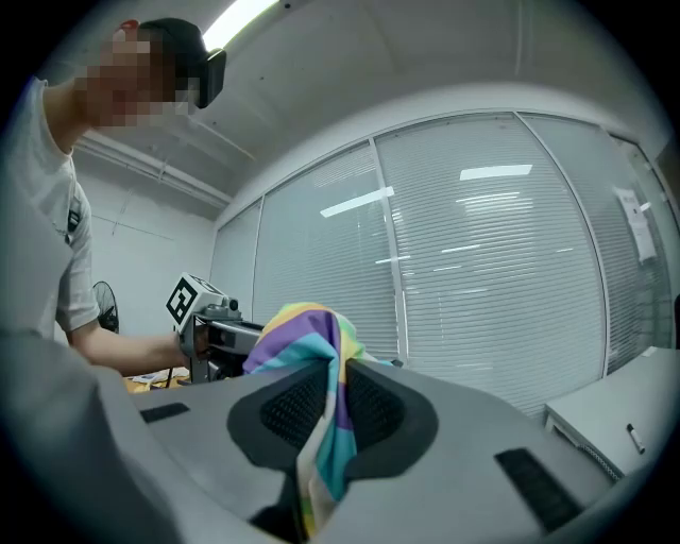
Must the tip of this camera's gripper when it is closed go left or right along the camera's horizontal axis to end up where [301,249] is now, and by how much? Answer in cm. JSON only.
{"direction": "left", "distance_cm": 24.0}

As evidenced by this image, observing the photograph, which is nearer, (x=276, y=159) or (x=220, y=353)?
(x=220, y=353)

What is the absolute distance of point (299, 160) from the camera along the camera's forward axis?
1145mm

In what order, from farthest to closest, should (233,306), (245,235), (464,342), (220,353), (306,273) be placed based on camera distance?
1. (245,235)
2. (306,273)
3. (464,342)
4. (233,306)
5. (220,353)

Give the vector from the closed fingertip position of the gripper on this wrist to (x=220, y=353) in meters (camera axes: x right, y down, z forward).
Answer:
(-0.142, 0.043, 0.054)

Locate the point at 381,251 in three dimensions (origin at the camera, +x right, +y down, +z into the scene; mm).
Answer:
(195, -119, 742)

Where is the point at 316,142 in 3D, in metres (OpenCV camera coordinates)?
(-0.204, -1.106, 1.096)

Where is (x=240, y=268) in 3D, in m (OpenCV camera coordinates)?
(-0.876, -0.070, 1.271)

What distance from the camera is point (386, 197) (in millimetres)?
769

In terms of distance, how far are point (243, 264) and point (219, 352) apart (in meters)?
1.31

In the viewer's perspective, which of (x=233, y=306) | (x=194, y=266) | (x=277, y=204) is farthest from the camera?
(x=194, y=266)

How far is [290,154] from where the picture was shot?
1.23 m

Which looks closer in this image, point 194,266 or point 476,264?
point 476,264

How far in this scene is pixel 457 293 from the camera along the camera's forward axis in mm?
558

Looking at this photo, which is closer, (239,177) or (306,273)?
(306,273)

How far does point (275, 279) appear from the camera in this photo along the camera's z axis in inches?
40.78

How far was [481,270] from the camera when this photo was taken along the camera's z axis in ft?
1.71

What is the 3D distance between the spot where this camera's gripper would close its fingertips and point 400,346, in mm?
631

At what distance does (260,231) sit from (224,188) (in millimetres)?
1488

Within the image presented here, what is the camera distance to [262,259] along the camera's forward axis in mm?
1140

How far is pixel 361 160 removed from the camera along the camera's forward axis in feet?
2.89

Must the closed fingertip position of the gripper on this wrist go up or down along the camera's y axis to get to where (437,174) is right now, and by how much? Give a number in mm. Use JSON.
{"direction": "up", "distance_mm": 566}

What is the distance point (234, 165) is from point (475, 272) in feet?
9.28

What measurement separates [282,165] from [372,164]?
910mm

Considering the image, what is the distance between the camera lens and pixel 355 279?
78.0 centimetres

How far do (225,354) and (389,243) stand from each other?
28.39 inches

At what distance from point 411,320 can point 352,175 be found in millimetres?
880
